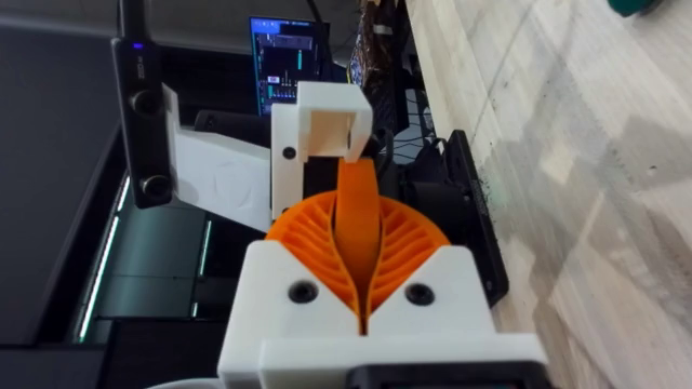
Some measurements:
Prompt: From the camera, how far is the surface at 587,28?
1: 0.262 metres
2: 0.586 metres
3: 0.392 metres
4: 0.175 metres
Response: 1

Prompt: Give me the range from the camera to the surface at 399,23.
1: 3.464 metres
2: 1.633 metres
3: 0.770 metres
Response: 3

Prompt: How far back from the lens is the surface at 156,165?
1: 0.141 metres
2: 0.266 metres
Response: 2

